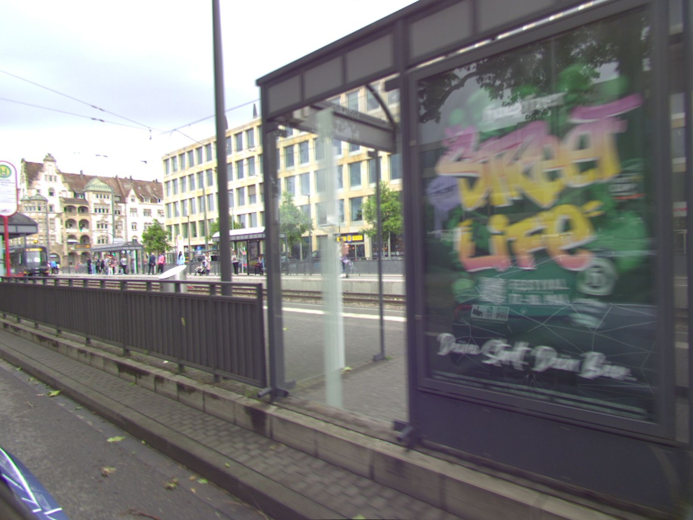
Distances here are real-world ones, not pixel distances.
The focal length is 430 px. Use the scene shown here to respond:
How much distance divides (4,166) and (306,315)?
917 centimetres

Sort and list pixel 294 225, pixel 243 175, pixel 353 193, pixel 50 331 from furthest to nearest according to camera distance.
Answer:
pixel 243 175 > pixel 353 193 > pixel 294 225 > pixel 50 331

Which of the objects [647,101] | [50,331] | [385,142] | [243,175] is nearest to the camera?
[647,101]

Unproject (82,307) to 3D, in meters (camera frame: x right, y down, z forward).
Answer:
(-3.87, 0.67, 6.48)

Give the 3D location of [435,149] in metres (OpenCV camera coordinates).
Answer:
(0.51, -0.61, 2.45)

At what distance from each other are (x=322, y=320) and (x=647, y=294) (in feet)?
19.7

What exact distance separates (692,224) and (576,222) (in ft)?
1.40

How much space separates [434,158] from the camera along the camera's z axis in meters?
2.45

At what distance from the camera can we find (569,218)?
2.02 meters

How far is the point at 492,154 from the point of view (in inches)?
88.7

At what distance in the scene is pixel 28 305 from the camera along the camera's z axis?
8.67m

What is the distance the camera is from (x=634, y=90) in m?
1.79

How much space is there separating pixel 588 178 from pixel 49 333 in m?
8.71

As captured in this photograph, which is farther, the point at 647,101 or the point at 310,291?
the point at 310,291

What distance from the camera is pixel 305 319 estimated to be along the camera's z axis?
7.65 metres

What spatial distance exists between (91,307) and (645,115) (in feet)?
22.1

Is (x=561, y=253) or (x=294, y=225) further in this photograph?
(x=294, y=225)

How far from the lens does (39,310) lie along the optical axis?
8220mm

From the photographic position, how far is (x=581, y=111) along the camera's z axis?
1956mm

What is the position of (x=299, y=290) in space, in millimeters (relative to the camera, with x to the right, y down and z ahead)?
(-2124, 1327, 19478)

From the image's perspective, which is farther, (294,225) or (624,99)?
(294,225)

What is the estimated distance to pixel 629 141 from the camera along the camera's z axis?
1.82 meters

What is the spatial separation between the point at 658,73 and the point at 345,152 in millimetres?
1816
